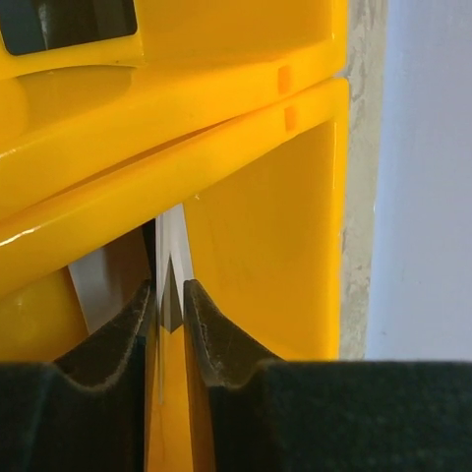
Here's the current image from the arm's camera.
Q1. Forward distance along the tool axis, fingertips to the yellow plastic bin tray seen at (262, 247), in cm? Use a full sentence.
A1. Projected onto the approach axis, the distance from the fingertips to the yellow plastic bin tray seen at (262, 247) comes to 1.8 cm.

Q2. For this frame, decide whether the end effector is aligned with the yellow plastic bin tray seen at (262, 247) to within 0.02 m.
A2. Nope.

